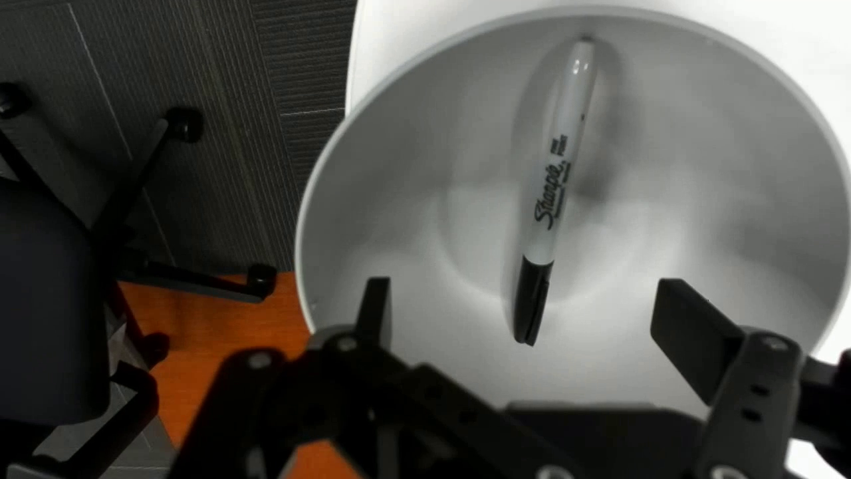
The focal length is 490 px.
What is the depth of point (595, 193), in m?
0.212
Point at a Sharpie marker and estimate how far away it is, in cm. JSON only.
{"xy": [580, 70], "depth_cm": 16.2}
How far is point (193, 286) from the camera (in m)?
0.976
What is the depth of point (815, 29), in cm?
17.4
